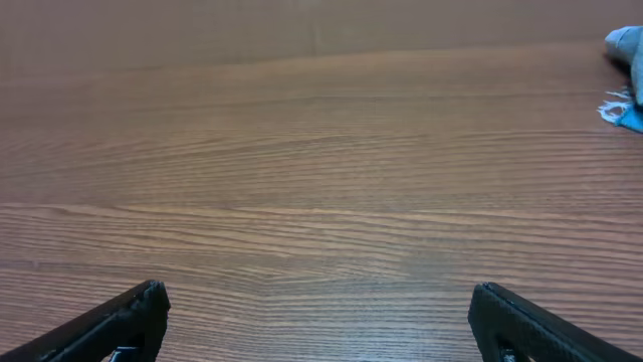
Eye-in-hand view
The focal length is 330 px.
(1) Which one is more distant from the lens: the spot at (x=143, y=83) or the spot at (x=583, y=241)?
Solution: spot at (x=143, y=83)
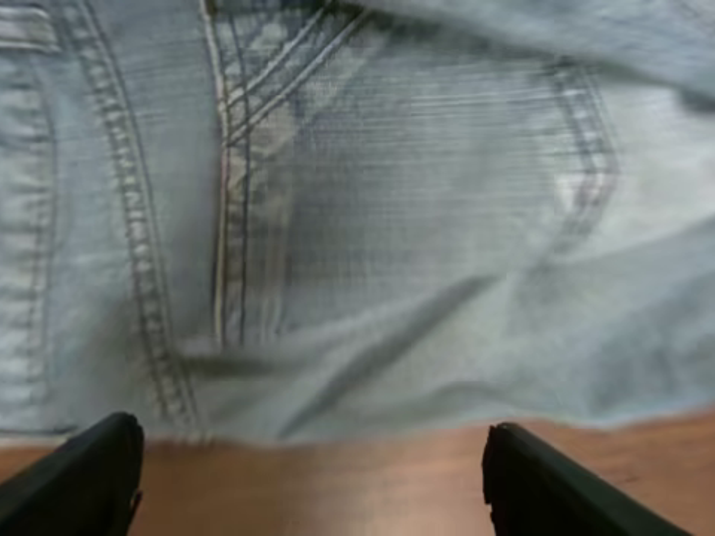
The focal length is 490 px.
(2) Which one is more distant from the lens: the spot at (x=428, y=280) or the spot at (x=84, y=477)?
Solution: spot at (x=428, y=280)
